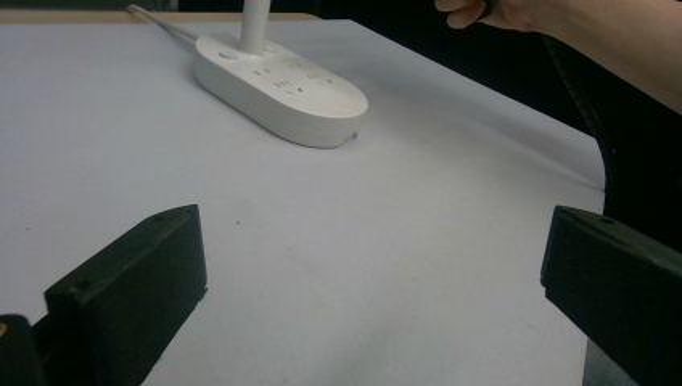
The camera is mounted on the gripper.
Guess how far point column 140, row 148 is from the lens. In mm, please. 232mm
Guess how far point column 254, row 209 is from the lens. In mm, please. 217mm
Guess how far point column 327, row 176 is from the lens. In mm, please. 265mm
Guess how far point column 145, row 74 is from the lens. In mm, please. 309mm
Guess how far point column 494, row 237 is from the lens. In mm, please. 263mm
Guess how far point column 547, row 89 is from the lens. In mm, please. 582mm
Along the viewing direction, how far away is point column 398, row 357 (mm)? 167mm
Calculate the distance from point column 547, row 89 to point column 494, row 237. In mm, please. 446mm
